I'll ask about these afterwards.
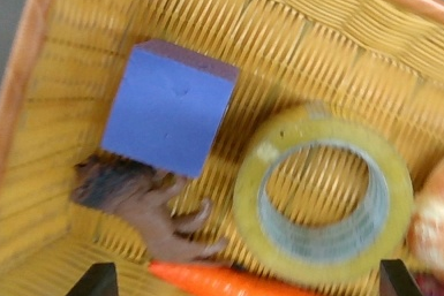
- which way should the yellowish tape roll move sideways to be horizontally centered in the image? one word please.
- left
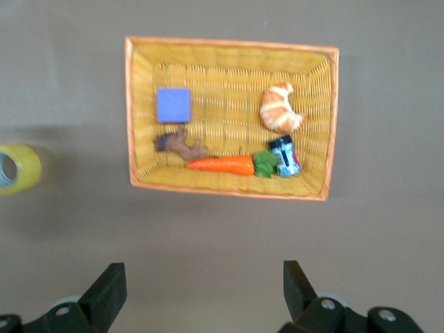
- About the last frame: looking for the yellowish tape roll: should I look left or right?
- left
